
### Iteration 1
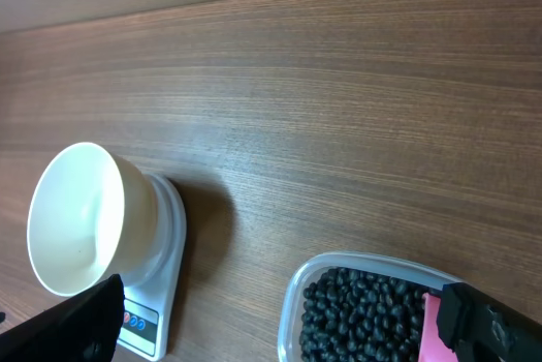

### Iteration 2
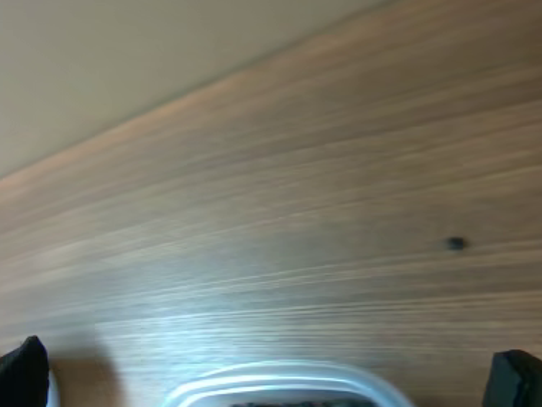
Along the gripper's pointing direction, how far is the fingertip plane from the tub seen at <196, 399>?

roughly 12.1 cm

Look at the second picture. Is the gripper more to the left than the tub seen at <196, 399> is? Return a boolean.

false

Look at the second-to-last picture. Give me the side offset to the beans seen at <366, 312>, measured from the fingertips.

6.1 cm to the right

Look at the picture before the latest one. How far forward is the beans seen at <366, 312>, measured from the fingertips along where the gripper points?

roughly 12.1 cm

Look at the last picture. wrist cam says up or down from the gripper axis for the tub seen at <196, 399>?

down

